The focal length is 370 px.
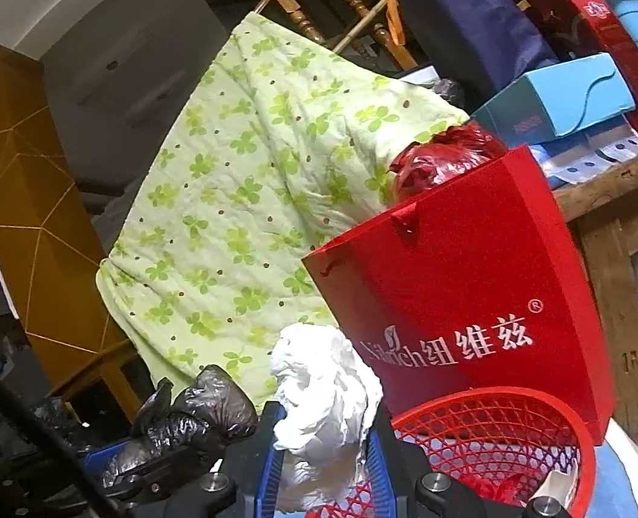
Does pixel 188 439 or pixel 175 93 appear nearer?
pixel 188 439

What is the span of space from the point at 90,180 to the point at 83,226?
2.448 metres

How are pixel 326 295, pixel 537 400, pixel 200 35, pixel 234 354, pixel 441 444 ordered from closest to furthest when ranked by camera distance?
pixel 537 400
pixel 441 444
pixel 326 295
pixel 234 354
pixel 200 35

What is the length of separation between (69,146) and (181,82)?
4.018 ft

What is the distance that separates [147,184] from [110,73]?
195.4 centimetres

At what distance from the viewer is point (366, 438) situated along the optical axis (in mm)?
104

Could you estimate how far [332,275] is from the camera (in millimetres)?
454

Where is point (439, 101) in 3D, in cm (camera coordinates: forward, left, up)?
(70.2, -24.9, 33.9)

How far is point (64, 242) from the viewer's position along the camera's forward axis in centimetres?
130.3

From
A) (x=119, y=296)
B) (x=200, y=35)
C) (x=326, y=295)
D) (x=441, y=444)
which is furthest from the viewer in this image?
(x=200, y=35)

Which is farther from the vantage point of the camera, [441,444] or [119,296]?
[119,296]

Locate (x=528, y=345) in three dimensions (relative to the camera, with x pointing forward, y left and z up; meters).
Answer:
(0.314, -0.206, -0.078)

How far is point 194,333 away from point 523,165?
1245 mm

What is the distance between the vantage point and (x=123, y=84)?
2682 millimetres

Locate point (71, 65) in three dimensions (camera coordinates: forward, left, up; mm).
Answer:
(2093, 1875, 1581)

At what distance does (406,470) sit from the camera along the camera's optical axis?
7.6cm

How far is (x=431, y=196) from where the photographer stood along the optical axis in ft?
1.042

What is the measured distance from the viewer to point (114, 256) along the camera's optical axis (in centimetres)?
142.1

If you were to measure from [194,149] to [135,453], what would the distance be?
137.9 centimetres

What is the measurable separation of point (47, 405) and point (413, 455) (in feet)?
5.207

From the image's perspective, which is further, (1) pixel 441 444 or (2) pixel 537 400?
(1) pixel 441 444

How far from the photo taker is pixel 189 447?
0.185m

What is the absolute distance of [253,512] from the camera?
0.064 m
